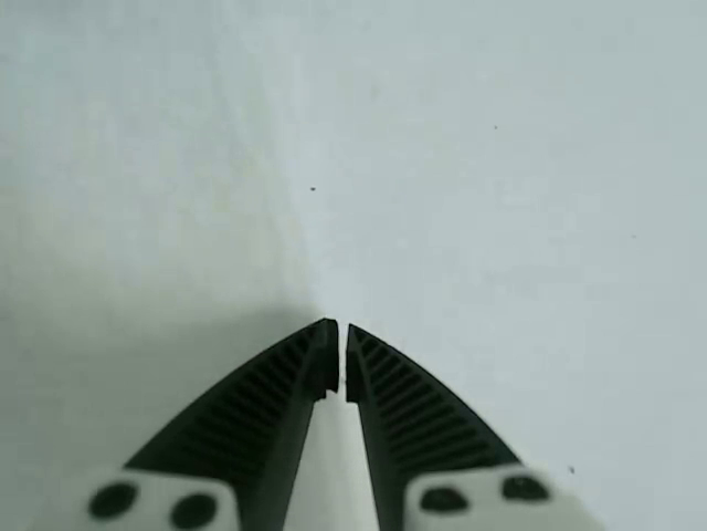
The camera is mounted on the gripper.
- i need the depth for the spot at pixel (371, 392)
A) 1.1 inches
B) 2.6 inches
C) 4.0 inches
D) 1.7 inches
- C)
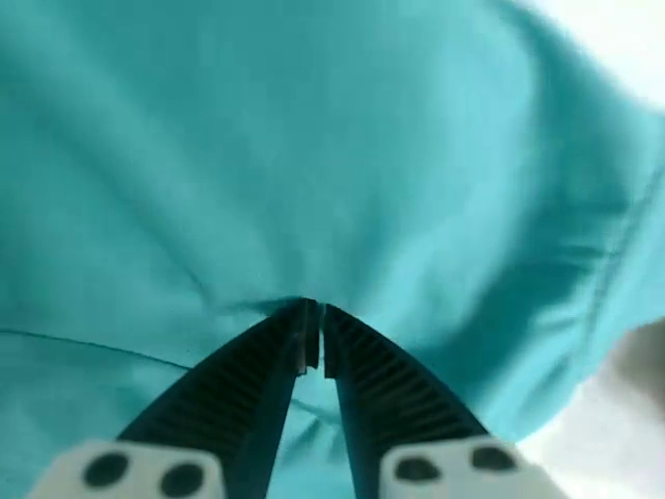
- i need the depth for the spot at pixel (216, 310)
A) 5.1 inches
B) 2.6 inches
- A)
